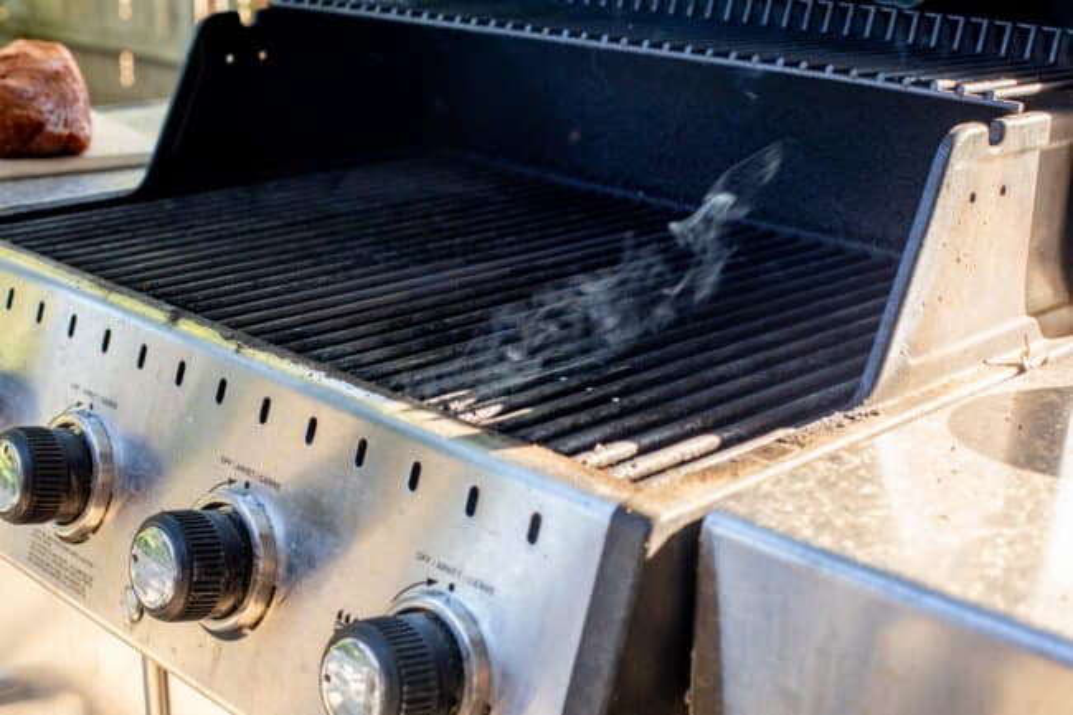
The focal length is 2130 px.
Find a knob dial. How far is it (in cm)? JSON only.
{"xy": [192, 563], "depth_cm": 93.7}
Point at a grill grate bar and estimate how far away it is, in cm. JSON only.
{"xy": [489, 365], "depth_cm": 99.8}
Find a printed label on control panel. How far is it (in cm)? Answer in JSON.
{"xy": [456, 573], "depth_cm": 88.0}
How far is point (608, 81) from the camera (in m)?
1.36
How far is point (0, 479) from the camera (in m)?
1.04
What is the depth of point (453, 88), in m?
1.47
